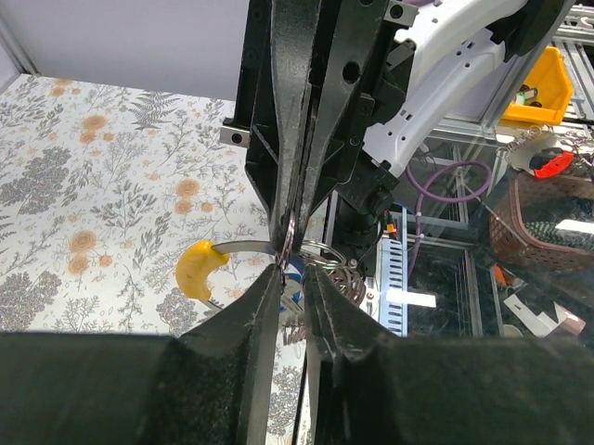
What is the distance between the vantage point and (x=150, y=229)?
574 millimetres

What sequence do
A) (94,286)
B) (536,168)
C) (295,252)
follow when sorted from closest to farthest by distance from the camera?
(295,252) < (94,286) < (536,168)

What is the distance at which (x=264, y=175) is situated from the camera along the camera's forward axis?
18.6 centimetres

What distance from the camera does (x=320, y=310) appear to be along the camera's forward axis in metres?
0.094

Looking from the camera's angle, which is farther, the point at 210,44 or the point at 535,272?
the point at 210,44

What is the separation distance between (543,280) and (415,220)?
21.3 centimetres

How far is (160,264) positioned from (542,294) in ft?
1.896

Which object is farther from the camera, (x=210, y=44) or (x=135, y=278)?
(x=210, y=44)

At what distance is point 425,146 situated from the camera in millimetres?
712

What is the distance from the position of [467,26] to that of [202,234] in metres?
0.440

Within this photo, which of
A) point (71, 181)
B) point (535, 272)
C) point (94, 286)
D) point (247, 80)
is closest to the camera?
point (247, 80)

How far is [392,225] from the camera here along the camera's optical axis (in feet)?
1.975

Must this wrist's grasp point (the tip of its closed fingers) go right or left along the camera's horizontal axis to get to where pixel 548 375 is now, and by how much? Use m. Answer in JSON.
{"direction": "right", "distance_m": 0.026}

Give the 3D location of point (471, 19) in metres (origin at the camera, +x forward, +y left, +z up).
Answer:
(0.340, -0.164, 0.198)

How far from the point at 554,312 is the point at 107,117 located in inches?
33.73

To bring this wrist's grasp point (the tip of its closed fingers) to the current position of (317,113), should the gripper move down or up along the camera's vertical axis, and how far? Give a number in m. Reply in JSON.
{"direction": "up", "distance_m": 0.065}

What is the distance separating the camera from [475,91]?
2.306 feet

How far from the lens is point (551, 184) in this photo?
0.668 meters

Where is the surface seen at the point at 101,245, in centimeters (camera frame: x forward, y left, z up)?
(55.4, 30.6, -2.8)

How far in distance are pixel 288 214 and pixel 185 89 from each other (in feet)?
2.553

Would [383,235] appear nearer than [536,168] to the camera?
Yes

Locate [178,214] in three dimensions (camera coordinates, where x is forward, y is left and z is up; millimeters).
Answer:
(592, 198, 21)

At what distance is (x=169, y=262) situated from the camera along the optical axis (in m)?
0.543

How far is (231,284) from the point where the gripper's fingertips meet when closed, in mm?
395

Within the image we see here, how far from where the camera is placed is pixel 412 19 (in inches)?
6.70

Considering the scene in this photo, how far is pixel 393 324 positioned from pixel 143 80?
73.8 cm

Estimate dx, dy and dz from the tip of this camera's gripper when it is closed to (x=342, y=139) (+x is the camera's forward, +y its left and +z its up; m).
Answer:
(0.042, -0.027, 0.065)
